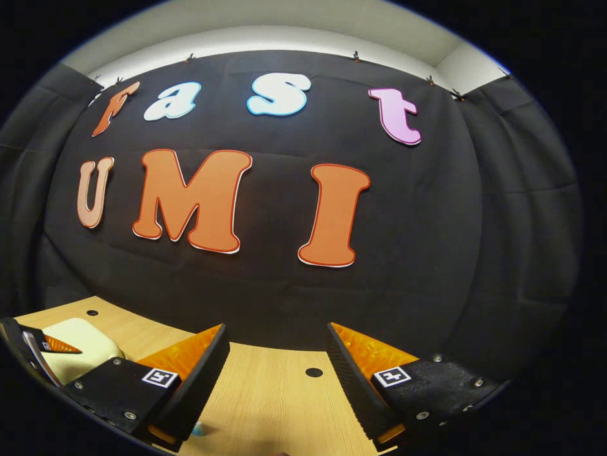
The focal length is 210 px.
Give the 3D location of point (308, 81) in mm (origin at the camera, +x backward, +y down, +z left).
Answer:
(-547, -575, -40)

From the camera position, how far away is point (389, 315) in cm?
57.5

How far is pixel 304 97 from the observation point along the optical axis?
542 millimetres

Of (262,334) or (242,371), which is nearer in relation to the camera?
(242,371)

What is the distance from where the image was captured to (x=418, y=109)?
0.582 m

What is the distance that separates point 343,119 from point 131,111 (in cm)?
83.8

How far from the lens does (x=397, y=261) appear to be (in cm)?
56.5

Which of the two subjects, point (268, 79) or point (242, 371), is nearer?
point (242, 371)

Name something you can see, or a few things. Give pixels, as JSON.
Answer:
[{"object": "suitcase", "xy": [82, 342]}, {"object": "blue product", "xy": [197, 431]}]

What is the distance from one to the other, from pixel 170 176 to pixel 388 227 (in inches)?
25.65

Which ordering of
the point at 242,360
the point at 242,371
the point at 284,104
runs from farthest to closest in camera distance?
the point at 284,104 > the point at 242,360 > the point at 242,371

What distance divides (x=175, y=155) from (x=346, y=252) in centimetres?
58.7

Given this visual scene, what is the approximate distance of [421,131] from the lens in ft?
1.897

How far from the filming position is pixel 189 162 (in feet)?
1.650

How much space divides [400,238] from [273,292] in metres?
0.404

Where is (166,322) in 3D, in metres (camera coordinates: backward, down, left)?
(-0.529, 0.376, 0.467)

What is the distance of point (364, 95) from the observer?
56.0cm

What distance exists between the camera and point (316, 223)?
1.746 ft
